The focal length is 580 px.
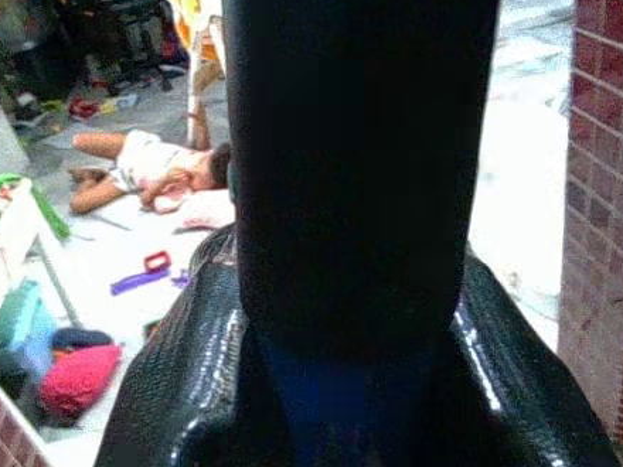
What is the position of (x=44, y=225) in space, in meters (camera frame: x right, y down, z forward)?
(-0.571, -0.017, 1.194)

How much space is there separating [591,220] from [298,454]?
786 mm

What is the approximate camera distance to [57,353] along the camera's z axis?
4.069ft

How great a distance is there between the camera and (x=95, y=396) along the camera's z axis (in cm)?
113.5

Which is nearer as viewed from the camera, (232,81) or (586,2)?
(232,81)

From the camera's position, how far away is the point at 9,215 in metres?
1.056

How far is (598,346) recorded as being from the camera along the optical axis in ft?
2.745

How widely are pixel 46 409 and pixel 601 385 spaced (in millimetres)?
994

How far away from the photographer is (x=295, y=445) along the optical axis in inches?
2.62

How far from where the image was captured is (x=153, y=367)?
0.199 ft

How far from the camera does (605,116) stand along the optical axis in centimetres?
67.3

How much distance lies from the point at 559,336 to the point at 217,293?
97.3 centimetres

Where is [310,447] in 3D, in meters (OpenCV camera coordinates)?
(0.000, 0.024, 0.066)

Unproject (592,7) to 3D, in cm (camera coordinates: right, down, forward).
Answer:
(31.0, -25.0, 64.2)

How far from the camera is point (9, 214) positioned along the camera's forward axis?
1.056 m

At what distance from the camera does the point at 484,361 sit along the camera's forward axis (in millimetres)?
62

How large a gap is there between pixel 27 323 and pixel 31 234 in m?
0.186

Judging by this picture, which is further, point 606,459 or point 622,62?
point 622,62
